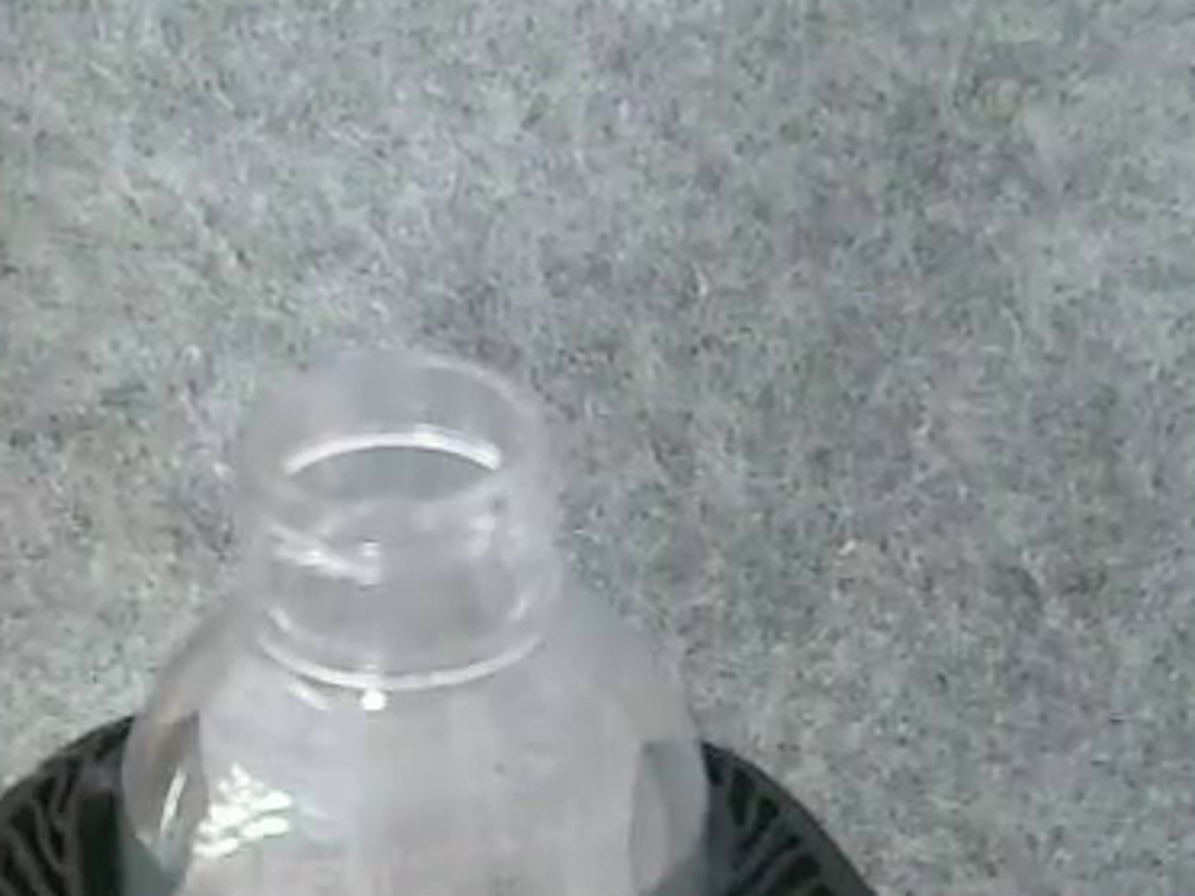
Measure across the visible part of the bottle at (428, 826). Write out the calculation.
Physical size ≈ 4.7 cm
Edge pixels: (126, 826), (701, 826)
Apparent size = 701 - 126 = 575 px
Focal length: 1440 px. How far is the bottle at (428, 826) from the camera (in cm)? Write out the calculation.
Depth = focal length * physical size / apparent size = 1440 * 4.7 / 575 = 11.8 cm
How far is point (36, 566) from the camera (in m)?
0.22
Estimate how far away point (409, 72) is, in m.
0.22
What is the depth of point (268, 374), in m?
0.22
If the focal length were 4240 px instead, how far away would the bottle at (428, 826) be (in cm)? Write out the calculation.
Depth = focal length * physical size / apparent size = 4240 * 4.7 / 575 = 34.7 cm
